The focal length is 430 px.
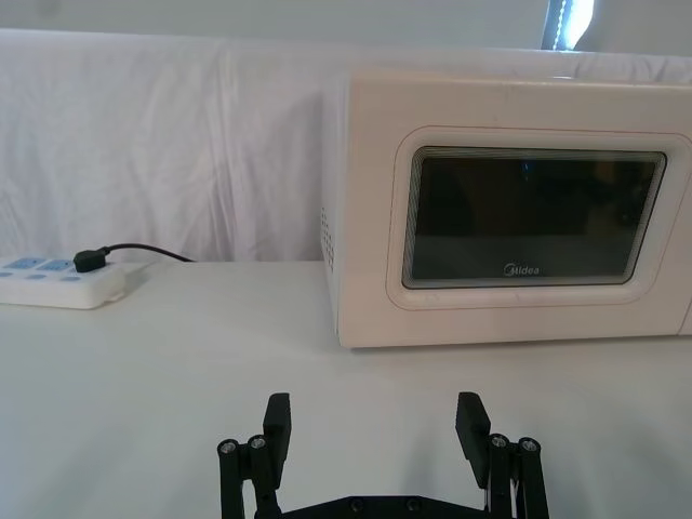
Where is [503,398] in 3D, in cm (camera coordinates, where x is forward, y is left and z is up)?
(35.6, -12.8, -11.7)

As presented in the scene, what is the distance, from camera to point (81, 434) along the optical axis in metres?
0.307

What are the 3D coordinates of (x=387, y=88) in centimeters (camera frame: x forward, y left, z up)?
(30.5, -2.7, 12.1)

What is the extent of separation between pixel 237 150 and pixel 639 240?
1.695 feet

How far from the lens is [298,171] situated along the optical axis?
655 mm

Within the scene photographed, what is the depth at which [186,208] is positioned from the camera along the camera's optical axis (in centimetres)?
65.5

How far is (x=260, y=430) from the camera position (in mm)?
315

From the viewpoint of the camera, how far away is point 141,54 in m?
0.577

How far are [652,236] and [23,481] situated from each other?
0.527m

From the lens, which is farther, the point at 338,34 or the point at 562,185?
the point at 338,34

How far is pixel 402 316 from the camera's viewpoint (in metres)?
0.389

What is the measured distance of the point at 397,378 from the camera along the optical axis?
0.378 meters

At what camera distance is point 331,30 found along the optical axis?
0.810 meters

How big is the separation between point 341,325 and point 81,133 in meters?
0.493

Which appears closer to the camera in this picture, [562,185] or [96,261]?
[562,185]

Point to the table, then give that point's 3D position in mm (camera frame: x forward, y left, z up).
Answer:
(162, 367), at (386, 169, -99)

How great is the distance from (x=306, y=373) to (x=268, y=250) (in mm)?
346

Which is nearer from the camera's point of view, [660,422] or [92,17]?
[660,422]
